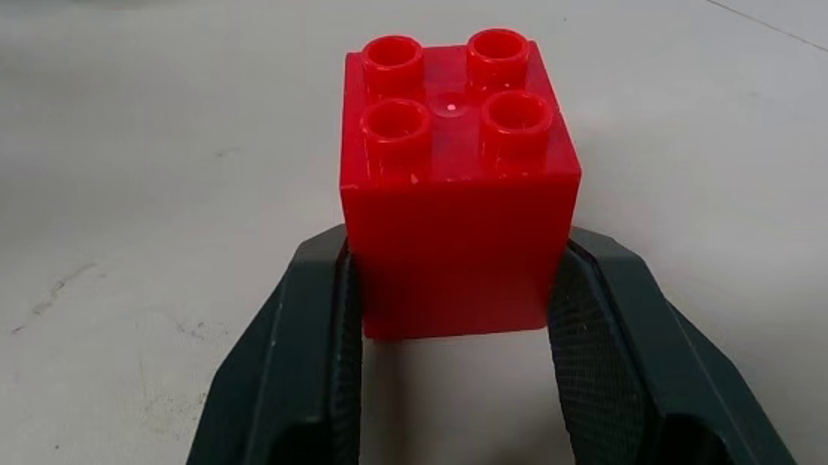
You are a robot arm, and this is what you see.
### Could a parallel gripper set to 10 millimeters close around the red block at column 459, row 179? (Y/N)
N

